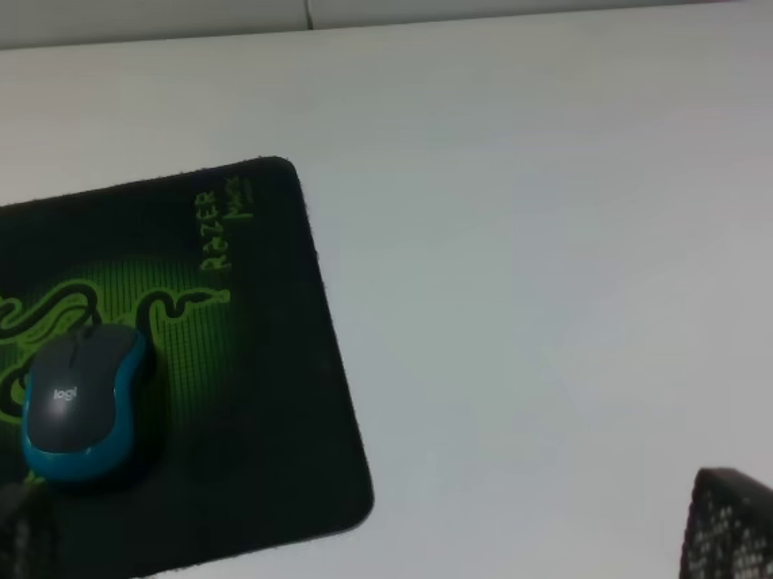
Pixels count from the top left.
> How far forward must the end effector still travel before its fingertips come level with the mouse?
264 millimeters
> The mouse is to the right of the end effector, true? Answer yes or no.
no
